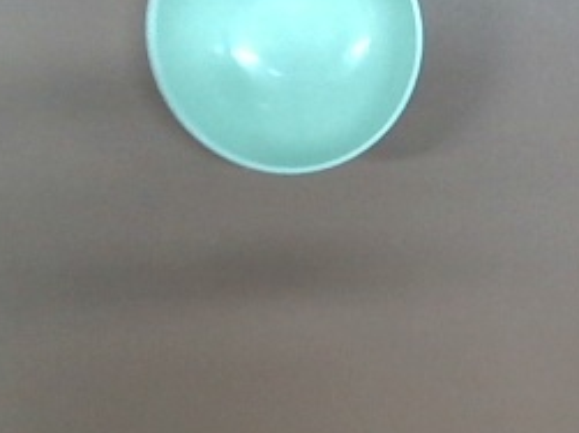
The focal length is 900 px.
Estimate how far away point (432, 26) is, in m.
0.485
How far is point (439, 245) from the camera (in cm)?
52.5
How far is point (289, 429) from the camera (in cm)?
56.7
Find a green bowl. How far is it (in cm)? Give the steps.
Position in the image: (284, 14)
Opposite edges: (148, 33), (420, 33)
Apparent size = 420 - 148 = 272 px
Actual size ~ 13.8 cm
Depth = focal length * actual size / apparent size = 900 * 13.8 / 272 = 45.7 cm
